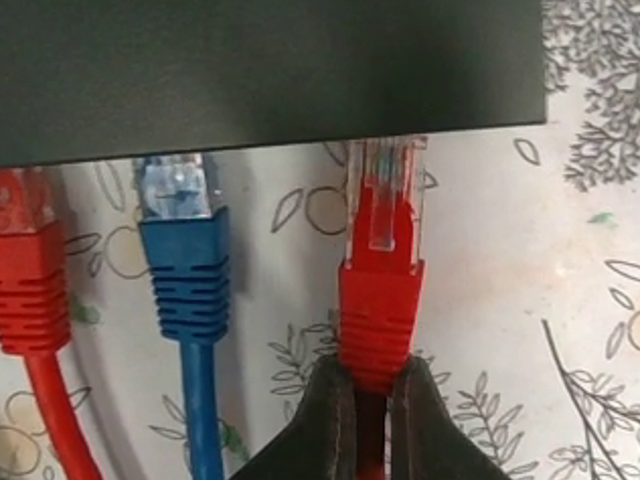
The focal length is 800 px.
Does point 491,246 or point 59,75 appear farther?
point 491,246

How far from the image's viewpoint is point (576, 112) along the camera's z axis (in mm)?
133

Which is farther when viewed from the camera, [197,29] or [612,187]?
[612,187]

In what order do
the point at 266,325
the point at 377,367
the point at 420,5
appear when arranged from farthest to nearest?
the point at 266,325 → the point at 377,367 → the point at 420,5

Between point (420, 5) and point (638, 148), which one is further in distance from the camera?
point (638, 148)

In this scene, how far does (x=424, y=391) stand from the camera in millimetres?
120

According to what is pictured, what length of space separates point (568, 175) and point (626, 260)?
19 mm

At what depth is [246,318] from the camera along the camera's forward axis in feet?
0.495

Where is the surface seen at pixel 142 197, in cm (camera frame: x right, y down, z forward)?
(-2.8, -0.7, 13.0)

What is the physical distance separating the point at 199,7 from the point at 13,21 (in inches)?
1.03

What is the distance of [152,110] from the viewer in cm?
11.5

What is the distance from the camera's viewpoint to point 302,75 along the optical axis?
110mm

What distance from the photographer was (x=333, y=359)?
137mm

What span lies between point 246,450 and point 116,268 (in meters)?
0.044

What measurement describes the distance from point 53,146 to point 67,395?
0.051m

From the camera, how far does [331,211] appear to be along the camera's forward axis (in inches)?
5.64

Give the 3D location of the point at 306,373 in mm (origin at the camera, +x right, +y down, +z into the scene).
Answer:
(-2, 26, 153)

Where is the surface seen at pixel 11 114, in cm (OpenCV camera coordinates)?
(-4.4, -1.8, 11.8)

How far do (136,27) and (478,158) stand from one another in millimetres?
60

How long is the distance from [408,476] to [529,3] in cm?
6.2

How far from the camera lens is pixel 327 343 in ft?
0.495

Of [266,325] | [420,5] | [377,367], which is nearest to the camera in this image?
[420,5]

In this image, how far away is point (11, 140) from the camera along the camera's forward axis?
11.9 centimetres
